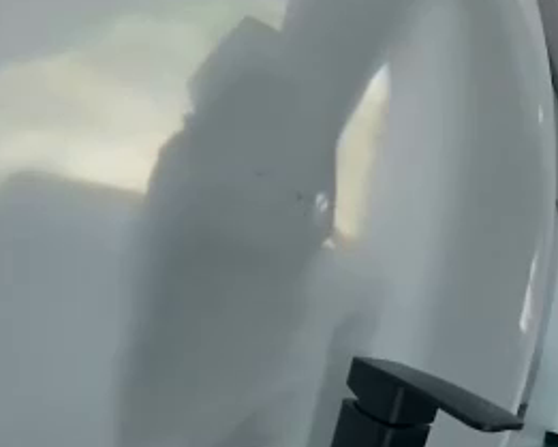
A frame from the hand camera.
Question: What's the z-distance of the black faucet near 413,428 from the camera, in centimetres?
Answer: 14 cm.

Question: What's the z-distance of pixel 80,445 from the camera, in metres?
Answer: 0.11 m.

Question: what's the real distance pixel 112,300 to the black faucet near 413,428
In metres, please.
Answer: 0.17 m.

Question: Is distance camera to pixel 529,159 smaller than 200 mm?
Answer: No.

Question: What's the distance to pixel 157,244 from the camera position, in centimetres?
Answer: 15 cm.

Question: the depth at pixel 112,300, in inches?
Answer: 5 in.

